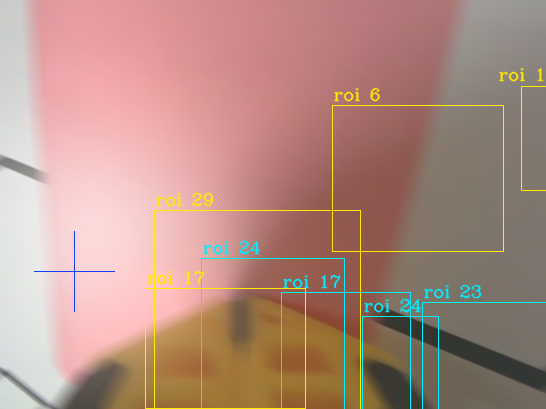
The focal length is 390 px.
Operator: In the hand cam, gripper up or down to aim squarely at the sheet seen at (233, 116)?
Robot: up
